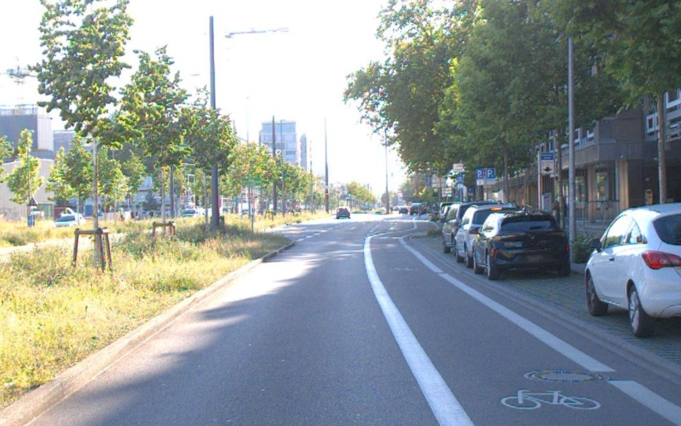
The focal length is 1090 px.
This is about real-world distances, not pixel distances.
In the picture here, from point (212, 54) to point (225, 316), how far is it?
35.4 m

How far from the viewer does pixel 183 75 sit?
106 ft

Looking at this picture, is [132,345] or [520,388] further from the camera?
[132,345]

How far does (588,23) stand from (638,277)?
9732 mm

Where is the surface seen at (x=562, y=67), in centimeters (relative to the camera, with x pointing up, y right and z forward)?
(374, 599, 2936)

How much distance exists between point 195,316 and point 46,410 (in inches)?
311

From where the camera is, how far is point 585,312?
623 inches

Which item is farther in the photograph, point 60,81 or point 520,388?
point 60,81

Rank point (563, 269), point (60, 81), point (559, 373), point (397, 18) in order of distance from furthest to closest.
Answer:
point (397, 18)
point (563, 269)
point (60, 81)
point (559, 373)

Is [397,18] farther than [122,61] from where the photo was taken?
Yes

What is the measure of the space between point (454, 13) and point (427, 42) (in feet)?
11.9

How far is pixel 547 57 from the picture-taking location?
29852 millimetres

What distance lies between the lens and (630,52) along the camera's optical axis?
20.5 m

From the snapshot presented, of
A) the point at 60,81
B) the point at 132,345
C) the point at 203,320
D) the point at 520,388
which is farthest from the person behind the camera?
the point at 60,81

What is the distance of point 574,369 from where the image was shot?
10.8 metres

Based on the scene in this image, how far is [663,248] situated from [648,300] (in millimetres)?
597

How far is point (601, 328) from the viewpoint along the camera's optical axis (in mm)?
13937

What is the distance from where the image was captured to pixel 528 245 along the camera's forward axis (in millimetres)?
23309

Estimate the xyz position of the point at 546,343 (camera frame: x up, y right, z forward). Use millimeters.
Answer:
(-1461, 2416, 12820)

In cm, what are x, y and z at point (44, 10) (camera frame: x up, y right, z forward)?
(380, -584, 2144)

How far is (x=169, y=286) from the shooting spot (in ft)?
64.5

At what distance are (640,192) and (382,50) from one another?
24583mm

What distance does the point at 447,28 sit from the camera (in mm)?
77573
